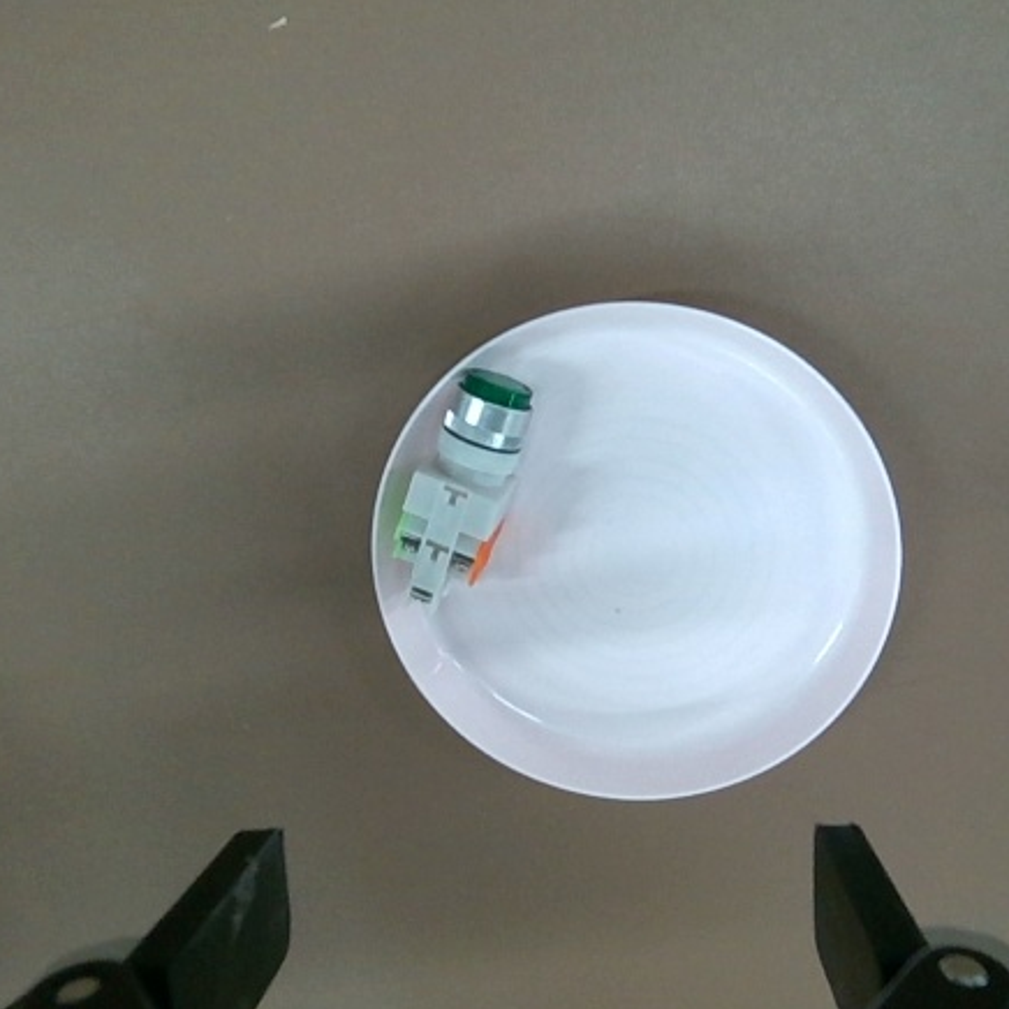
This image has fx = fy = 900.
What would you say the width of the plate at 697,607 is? It measures about 18.4 cm.
